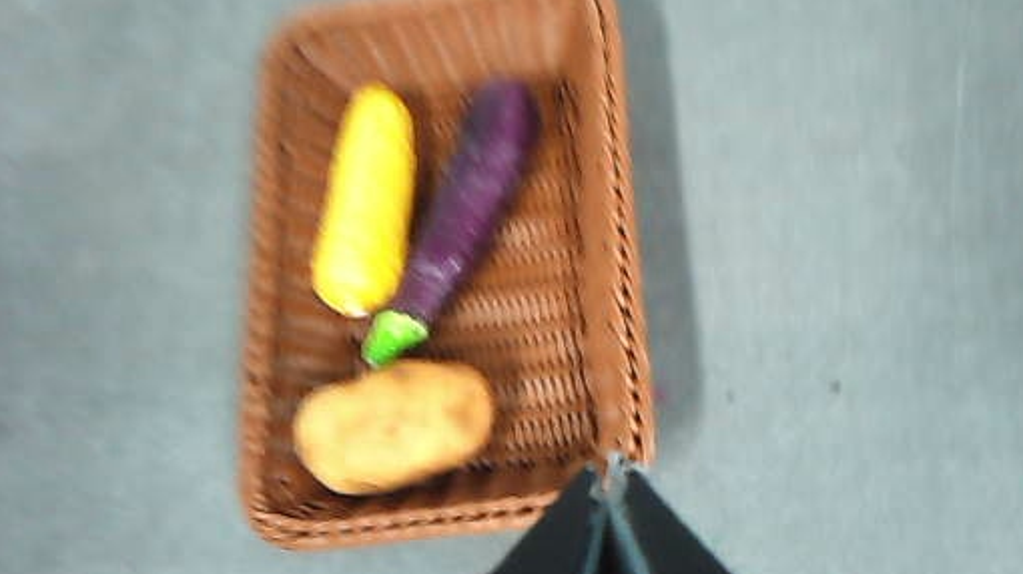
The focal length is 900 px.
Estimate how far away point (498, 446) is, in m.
0.47
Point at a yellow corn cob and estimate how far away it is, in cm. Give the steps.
Location: (364, 239)
Edges: (326, 193), (409, 209)
Apparent size = √((409 − 326)² + (209 − 193)²) = 85 px
True size ≈ 4.4 cm
Distance from the camera = focal length × true size ÷ apparent size = 900 × 4.4 ÷ 85 = 46.6 cm
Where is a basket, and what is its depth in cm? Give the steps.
Location: (546, 316)
Edges: (249, 273), (637, 239)
Apparent size = √((637 − 249)² + (273 − 239)²) = 389 px
True size ≈ 19.6 cm
Distance from the camera = focal length × true size ÷ apparent size = 900 × 19.6 ÷ 389 = 45.3 cm
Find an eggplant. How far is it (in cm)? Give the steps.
Location: (502, 125)
Edges: (401, 352), (522, 83)
Apparent size = √((522 − 401)² + (352 − 83)²) = 295 px
True size ≈ 15.7 cm
Distance from the camera = focal length × true size ÷ apparent size = 900 × 15.7 ÷ 295 = 47.9 cm
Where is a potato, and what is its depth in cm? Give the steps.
Location: (412, 420)
Edges: (301, 457), (489, 393)
Apparent size = √((489 − 301)² + (457 − 393)²) = 199 px
True size ≈ 9.2 cm
Distance from the camera = focal length × true size ÷ apparent size = 900 × 9.2 ÷ 199 = 41.6 cm
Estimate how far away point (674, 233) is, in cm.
50.2
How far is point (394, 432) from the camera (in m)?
0.42
